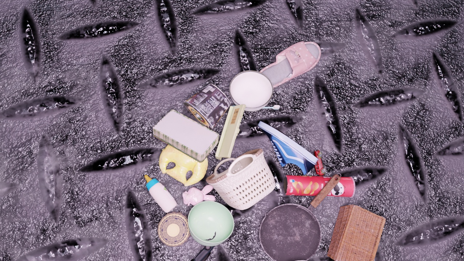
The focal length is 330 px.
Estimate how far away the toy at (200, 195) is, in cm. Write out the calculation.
Edges: (182, 195), (212, 188)
Actual span across the line of sight ≈ 10.5 cm
Span in pixels = √((212 - 182)² + (195 - 188)²) = 31 px
Depth = focal length · actual span / span in pixels = 330 · 10.5 / 31 = 111.8 cm
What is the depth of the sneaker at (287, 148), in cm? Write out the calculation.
Edges: (258, 124), (315, 164)
Actual span across the line of sight ≈ 24.4 cm
Span in pixels = √((315 - 258)² + (164 - 124)²) = 70 px
Depth = focal length · actual span / span in pixels = 330 · 24.4 / 70 = 115.0 cm
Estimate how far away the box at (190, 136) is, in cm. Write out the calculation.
Edges: (160, 120), (212, 149)
Actual span across the line of sight ≈ 20.3 cm
Span in pixels = √((212 - 160)² + (149 - 120)²) = 60 px
Depth = focal length · actual span / span in pixels = 330 · 20.3 / 60 = 111.7 cm
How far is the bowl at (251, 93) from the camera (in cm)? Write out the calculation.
Edges: (229, 90), (273, 90)
Actual span across the line of sight ≈ 15.6 cm
Span in pixels = 273 - 229 = 44 px
Depth = focal length · actual span / span in pixels = 330 · 15.6 / 44 = 117.0 cm
